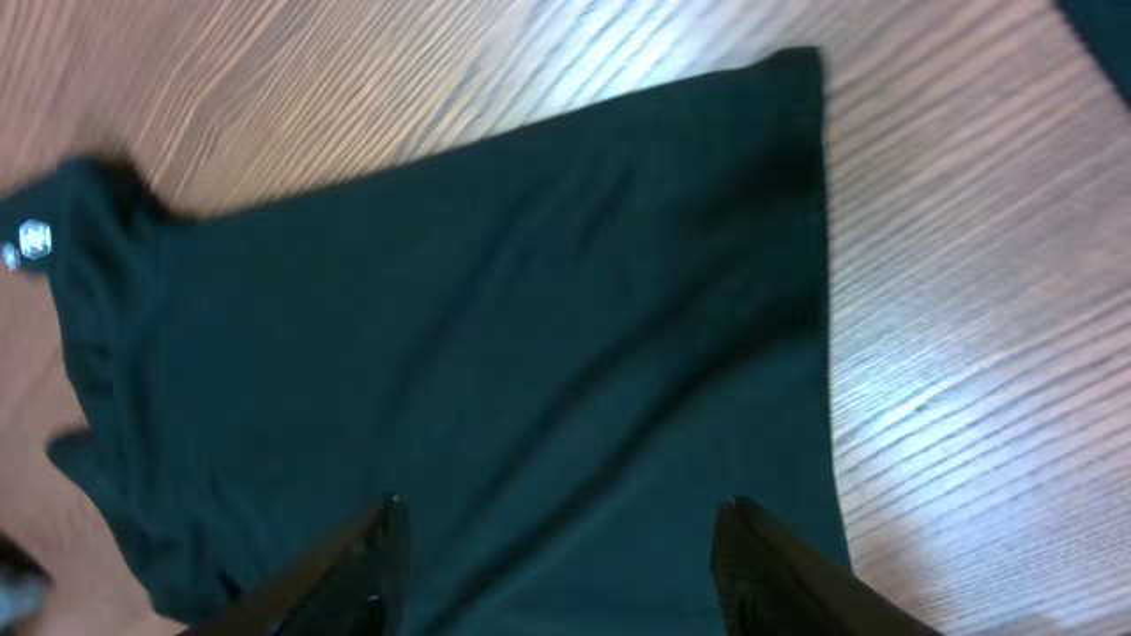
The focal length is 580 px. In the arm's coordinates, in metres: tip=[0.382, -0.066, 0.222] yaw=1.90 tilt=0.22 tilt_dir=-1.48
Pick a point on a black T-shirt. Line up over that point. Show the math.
Black T-shirt: at (497, 333)
Where the gripper would land: (654, 226)
Gap right in the image ≈ -0.091 m
Gap up in the image ≈ -0.070 m
Image right, in the arm's axes = (cos(yaw), sin(yaw)) = (cos(1.90), sin(1.90)) = (-0.323, 0.946)
Image up, in the arm's axes = (-sin(yaw), cos(yaw)) = (-0.946, -0.323)
Move = gap right * image right + gap up * image up = -0.091 * (-0.323, 0.946) + (-0.070) * (-0.946, -0.323) = (0.096, -0.063) m
New position = tip + move = (0.382, -0.066) + (0.096, -0.063) = (0.478, -0.129) m
Distance to move = sqrt(0.096^2 + (-0.063)^2) = 0.115 m
Lined up already (within 0.02 m)? 0.115 >= 0.02, so no
